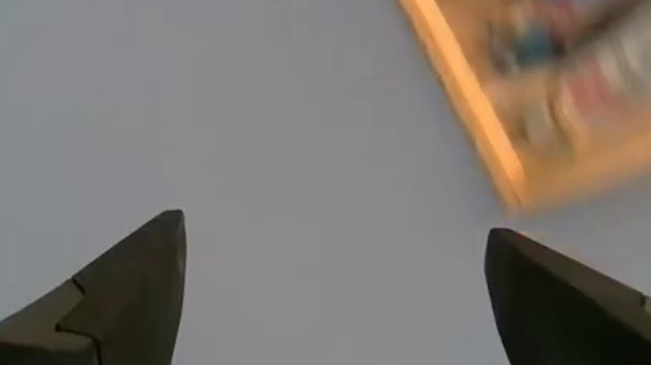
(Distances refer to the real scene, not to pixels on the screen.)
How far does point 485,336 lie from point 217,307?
17.2 centimetres

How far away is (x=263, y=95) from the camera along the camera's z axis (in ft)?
1.179

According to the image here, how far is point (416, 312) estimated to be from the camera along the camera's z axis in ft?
1.115

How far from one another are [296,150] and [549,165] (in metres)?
0.161

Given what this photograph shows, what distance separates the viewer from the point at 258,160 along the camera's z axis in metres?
0.341

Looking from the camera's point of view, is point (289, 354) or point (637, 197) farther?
point (637, 197)

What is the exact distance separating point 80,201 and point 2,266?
5.1 cm

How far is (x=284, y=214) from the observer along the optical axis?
33.4 cm

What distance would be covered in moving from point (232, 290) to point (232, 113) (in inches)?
4.54

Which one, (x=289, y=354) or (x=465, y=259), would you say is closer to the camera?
(x=289, y=354)

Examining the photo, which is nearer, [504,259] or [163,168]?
[504,259]

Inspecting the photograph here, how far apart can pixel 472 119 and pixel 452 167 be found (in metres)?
0.038

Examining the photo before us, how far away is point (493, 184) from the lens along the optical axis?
39.6 cm

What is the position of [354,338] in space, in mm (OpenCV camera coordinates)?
(17, 92, 320)

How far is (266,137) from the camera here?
34.9 centimetres

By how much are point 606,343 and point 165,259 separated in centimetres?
6.7

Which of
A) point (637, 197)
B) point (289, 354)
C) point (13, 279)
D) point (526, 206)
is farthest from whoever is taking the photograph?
point (637, 197)

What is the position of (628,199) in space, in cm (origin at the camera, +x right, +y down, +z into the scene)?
(24.3, 1.3, 43.9)

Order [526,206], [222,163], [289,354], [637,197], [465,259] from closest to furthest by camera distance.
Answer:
[289,354], [222,163], [465,259], [526,206], [637,197]

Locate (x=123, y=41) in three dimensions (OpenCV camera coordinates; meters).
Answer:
(-0.132, -0.092, 0.339)

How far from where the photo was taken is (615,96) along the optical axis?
33.9 centimetres

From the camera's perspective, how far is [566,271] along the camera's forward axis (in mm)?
94

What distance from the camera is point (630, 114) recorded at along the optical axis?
28.6 centimetres
